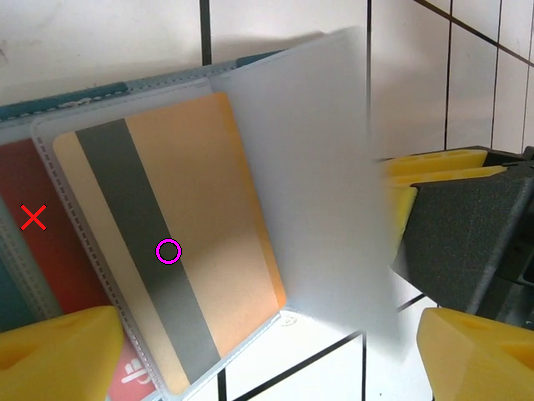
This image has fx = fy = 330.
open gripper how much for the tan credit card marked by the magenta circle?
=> 5.6 centimeters
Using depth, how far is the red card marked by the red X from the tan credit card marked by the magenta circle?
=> 3.7 centimeters
